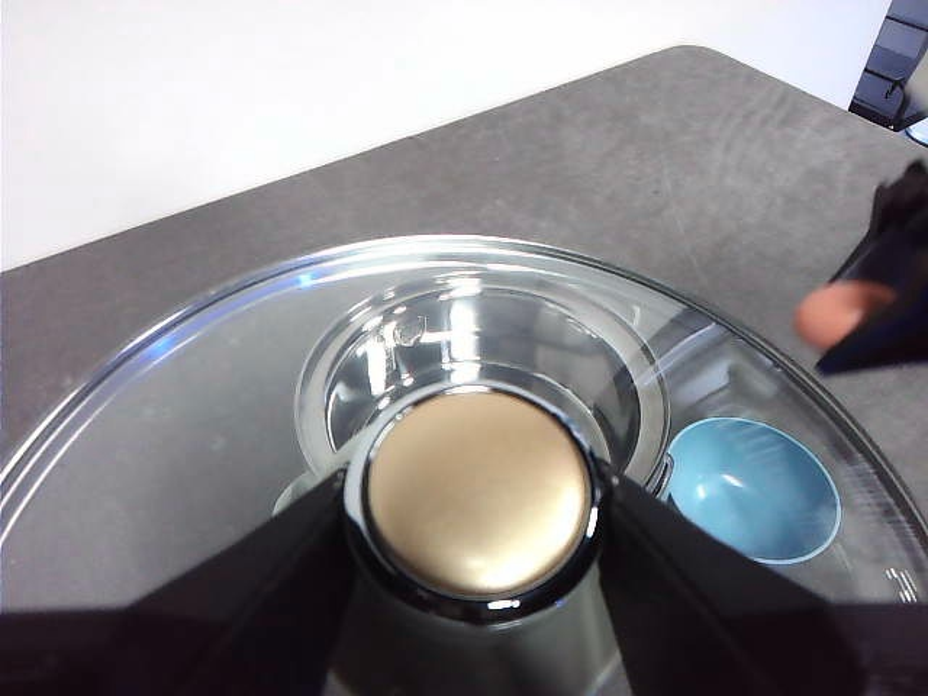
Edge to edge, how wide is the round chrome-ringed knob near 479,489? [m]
approximately 0.036 m
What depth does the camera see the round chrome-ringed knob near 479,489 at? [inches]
approximately 4.1 in
